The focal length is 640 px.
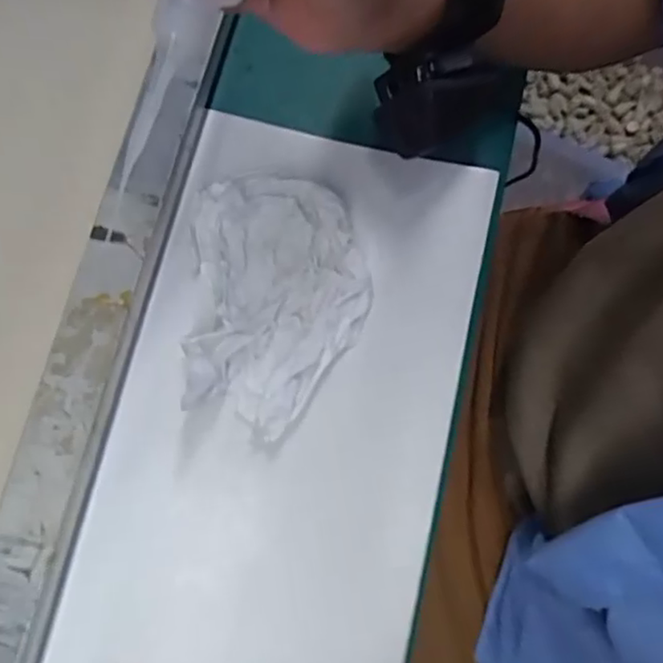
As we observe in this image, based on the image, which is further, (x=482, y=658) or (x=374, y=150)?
(x=482, y=658)

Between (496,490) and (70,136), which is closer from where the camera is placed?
(70,136)

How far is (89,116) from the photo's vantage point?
1.230ft

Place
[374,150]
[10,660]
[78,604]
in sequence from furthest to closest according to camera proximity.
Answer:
1. [374,150]
2. [78,604]
3. [10,660]

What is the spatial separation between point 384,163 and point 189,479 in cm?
19.8

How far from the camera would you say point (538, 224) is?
54.2 cm

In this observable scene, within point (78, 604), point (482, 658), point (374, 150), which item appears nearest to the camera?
point (78, 604)

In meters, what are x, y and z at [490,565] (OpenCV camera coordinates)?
(0.111, 0.167, 0.484)

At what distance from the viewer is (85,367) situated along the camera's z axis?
283 mm

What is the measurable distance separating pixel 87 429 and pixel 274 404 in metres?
0.086

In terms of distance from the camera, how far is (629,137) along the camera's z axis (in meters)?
1.081

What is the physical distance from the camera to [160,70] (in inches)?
8.36

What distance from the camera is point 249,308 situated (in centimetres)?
32.5

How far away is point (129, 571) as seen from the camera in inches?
11.77

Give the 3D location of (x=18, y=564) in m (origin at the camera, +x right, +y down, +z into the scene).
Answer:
(-0.133, 0.098, 0.262)

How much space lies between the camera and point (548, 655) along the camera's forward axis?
1.461 ft

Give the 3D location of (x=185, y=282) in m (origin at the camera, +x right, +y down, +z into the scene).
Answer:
(-0.078, -0.026, 0.331)

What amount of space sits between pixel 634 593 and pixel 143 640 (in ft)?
0.795

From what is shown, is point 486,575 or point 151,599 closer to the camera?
point 151,599

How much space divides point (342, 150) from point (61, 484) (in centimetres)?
22.5

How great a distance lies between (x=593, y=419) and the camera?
38.3 cm
